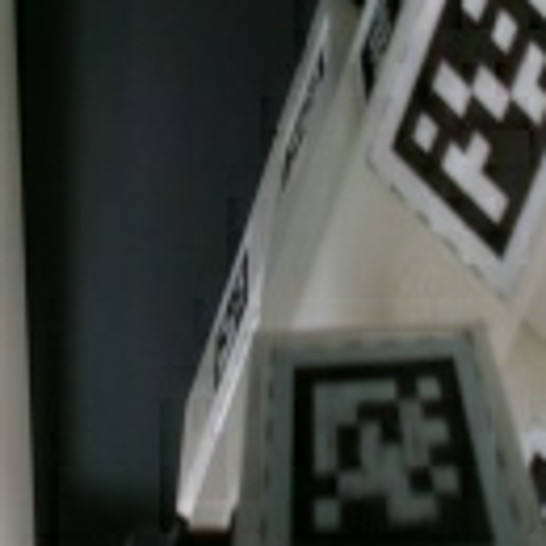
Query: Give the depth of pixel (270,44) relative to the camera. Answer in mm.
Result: 192 millimetres
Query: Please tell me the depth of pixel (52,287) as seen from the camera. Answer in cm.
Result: 21.7 centimetres
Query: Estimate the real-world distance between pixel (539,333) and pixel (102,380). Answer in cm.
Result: 15.0 centimetres
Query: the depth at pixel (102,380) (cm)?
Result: 22.4 centimetres
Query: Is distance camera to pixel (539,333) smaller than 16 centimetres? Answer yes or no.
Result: yes
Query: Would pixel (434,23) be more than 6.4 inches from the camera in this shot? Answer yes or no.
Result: no
